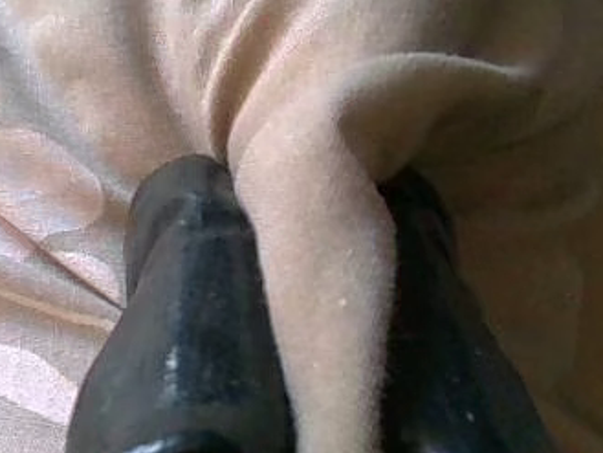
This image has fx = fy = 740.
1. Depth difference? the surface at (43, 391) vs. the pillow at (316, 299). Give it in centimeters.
~3.3 cm.
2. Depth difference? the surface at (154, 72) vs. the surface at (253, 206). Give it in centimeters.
~2.3 cm.
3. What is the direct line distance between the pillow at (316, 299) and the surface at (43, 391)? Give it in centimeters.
~4.9 cm.
